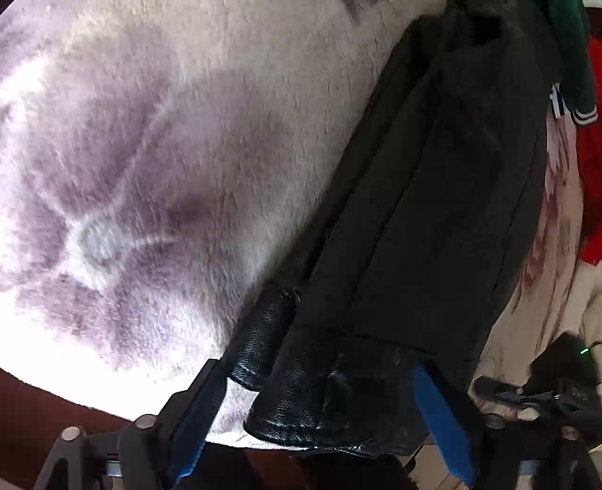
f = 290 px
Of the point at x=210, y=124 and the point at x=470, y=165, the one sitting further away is the point at x=470, y=165.
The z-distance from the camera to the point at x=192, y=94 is 14.0cm.
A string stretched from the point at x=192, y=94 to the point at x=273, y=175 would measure 7.1cm.
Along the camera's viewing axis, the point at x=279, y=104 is 16.4cm out.
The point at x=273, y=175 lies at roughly 16.6cm from the camera.
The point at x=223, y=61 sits 14.3cm from the camera.
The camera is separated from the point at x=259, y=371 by 15.1cm.
